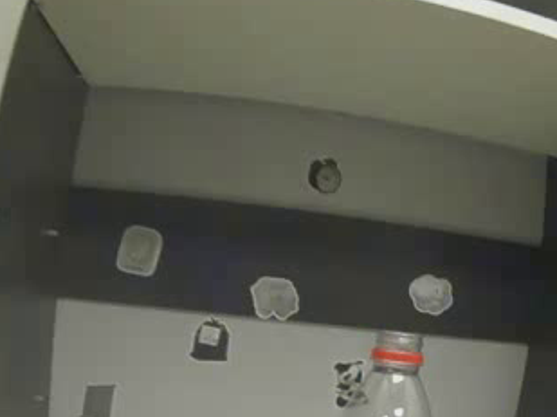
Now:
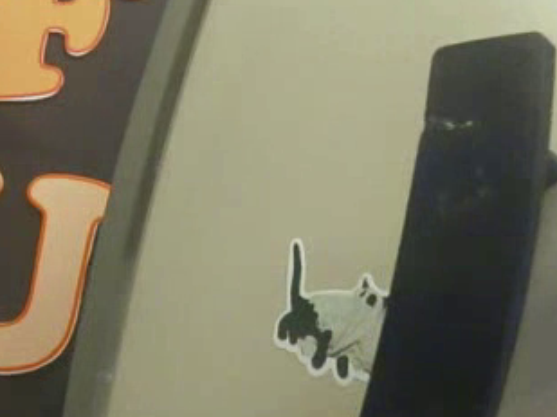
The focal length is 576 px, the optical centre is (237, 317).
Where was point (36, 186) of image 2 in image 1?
out of view
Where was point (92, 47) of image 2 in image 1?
out of view
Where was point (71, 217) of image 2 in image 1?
out of view
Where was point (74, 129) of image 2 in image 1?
out of view
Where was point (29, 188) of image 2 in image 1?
out of view
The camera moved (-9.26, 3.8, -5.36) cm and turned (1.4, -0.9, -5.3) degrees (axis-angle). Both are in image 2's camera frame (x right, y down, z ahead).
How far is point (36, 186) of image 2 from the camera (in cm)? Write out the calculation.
Same point in image 1: out of view, so can't triangulate
Depth ≈ 70.9 cm
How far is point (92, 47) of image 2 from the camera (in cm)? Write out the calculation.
Same point in image 1: out of view, so can't triangulate
Depth ≈ 72.0 cm
